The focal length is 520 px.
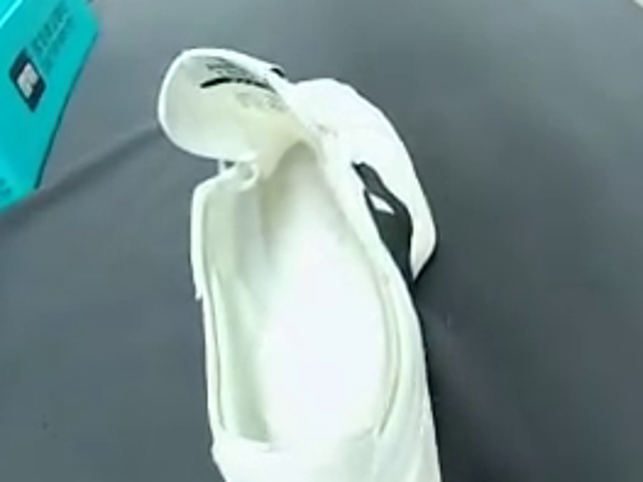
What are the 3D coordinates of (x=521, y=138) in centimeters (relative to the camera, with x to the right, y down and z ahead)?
(14.1, -7.9, 35.2)

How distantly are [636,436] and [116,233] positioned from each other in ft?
1.21

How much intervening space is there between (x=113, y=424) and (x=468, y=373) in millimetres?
205

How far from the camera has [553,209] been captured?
1.003 feet

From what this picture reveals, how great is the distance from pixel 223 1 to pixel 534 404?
597 millimetres

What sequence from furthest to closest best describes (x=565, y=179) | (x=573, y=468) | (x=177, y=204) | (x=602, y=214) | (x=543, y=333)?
(x=177, y=204)
(x=565, y=179)
(x=602, y=214)
(x=543, y=333)
(x=573, y=468)

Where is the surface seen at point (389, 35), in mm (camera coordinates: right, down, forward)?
(58, -202, 473)

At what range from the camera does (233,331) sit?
8.24 inches

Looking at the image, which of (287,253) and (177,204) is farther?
(177,204)

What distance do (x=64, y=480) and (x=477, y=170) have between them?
1.083ft

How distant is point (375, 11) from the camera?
51.4 centimetres

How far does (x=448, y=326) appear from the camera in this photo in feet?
0.88

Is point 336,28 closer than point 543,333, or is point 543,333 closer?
point 543,333

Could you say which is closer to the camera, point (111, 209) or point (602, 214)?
point (602, 214)

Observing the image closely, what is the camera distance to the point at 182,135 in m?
0.20

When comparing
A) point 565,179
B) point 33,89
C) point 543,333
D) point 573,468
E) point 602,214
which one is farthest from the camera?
point 33,89

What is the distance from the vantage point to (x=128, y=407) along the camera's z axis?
28.0 centimetres

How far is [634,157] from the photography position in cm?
32.4

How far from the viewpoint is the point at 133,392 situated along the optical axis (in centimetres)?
28.5

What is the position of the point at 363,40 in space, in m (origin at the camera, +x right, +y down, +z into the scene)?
(0.032, -0.195, 0.474)

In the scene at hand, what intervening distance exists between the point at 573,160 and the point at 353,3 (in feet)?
1.06

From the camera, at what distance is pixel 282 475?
0.14m

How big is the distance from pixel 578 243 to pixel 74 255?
0.36 metres
